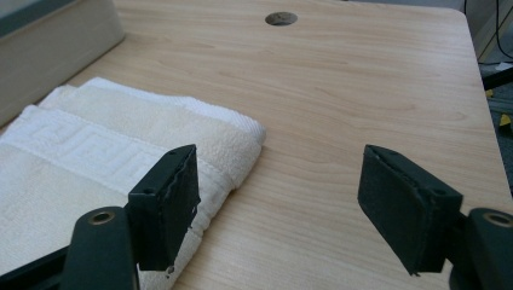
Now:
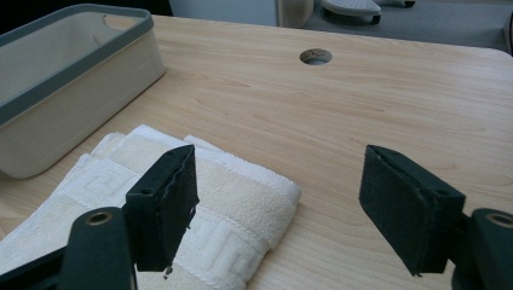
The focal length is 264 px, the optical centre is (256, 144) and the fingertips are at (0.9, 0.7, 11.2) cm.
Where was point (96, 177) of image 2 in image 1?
[43, 125]
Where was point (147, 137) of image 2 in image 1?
[101, 87]
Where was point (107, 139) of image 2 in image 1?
[56, 92]
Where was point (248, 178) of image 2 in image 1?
[210, 117]
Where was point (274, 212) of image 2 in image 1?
[237, 148]
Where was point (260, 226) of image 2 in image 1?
[223, 161]
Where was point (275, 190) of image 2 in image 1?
[238, 127]
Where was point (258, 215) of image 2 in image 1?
[220, 150]
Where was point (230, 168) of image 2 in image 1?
[191, 110]
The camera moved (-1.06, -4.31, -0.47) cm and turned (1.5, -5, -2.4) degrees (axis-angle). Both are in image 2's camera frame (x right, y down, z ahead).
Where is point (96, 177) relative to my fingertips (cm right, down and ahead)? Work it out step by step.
Same point in image 1: (43, 125)
Lens distortion: small
Without the rotation = (43, 125) rotated by (-1.5, 5, 2.4) degrees = (80, 125)
Disparity in y = 125 − 177 = -52 px
Pixels from centre = 125 − 144 = -19 px
Depth = (focal length × move down − pixels from centre × move ahead) / disparity = (264 × (-4.31) − (-19) × (-0.47)) / (-52) = (-1137.84 − 8.93) / (-52) = -1146.77 / (-52) = 22.1 cm
Right of the camera = (x − centre x) × depth / focal length = (96 − 256) × 22.1 / 264 = -13.4 cm
Down from the camera = (y − centre y) × depth / focal length = (177 − 144) × 22.1 / 264 = 2.8 cm
From the fingertips = (right, down, depth) − fingertips = (-13.4, 2.8, 22.1) − (0.9, 0.7, 11.2) = (-14.3, 2.1, 10.9) cm
Would closing now pinch that exact spot? no
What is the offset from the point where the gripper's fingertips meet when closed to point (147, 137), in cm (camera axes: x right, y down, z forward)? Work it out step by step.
Same point in image 1: (101, 87)
Lens distortion: small
Without the rotation = (101, 87) rotated by (-1.5, 5, 2.4) degrees = (133, 91)
Disparity in y = 91 − 137 = -46 px
Pixels from centre = 91 − 144 = -53 px
Depth = (focal length × move down − pixels from centre × move ahead) / disparity = (264 × (-4.31) − (-53) × (-0.47)) / (-46) = (-1137.84 − 24.91) / (-46) = -1162.75 / (-46) = 25.3 cm
Right of the camera = (x − centre x) × depth / focal length = (147 − 256) × 25.3 / 264 = -10.4 cm
Down from the camera = (y − centre y) × depth / focal length = (137 − 144) × 25.3 / 264 = -0.7 cm
From the fingertips = (right, down, depth) − fingertips = (-10.4, -0.7, 25.3) − (0.9, 0.7, 11.2) = (-11.3, -1.4, 14.1) cm
Would closing now pinch that exact spot? no
